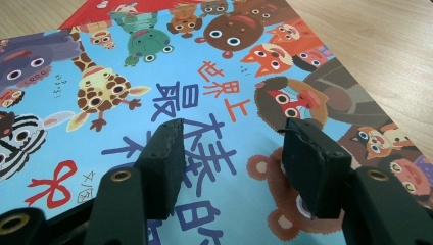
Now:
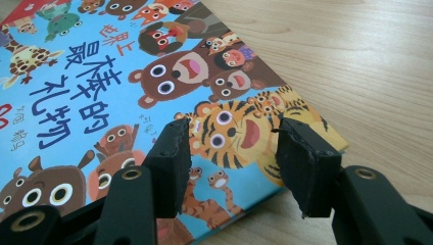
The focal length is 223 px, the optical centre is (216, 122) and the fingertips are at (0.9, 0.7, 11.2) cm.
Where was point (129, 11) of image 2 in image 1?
[236, 47]
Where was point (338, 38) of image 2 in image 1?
out of view
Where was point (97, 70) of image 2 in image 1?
[199, 138]
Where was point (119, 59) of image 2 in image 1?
[231, 127]
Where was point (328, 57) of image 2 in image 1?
out of view
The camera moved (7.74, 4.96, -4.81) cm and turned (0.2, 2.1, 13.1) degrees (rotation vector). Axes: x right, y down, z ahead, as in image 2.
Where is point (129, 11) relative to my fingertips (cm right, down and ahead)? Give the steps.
Match in image 1: (236, 47)
Lens distortion: small
Corrected for the turn = (236, 47) rotated by (-0.2, -2.1, -13.1) degrees = (210, 46)
Parallax in x = 210 − 129 = 81 px
Pixels from centre = 210 − 216 = -6 px
Depth = (focal length × move right − pixels from centre × move ahead) ÷ parallax = (223 × 7.74 − (-6) × (-4.81)) ÷ 81 = (1726.02 − 28.86) ÷ 81 = 1697.16 ÷ 81 = 21.0 cm
Right of the camera = (x − centre x) × depth ÷ focal length = (129 − 216) × 21.0 ÷ 223 = -8.2 cm
Down from the camera = (y − centre y) × depth ÷ focal length = (11 − 122) × 21.0 ÷ 223 = -10.5 cm
Offset = (right, down, depth) − fingertips = (-8.2, -10.5, 21.0) − (0.9, 0.7, 11.2) = (-9.1, -11.2, 9.8) cm
If I closed now, would that point be between the fingertips? no
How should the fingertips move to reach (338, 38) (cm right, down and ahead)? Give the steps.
Match in image 1: out of view, so can't triangulate
Depth ≈ 18.1 cm
Right of the camera ≈ 10.1 cm
Down from the camera ≈ -6.9 cm
Offset = (right, down, depth) − fingertips = (10.1, -6.9, 18.1) − (0.9, 0.7, 11.2) = (9.2, -7.6, 6.9) cm
If I closed now, would that point be between the fingertips? no
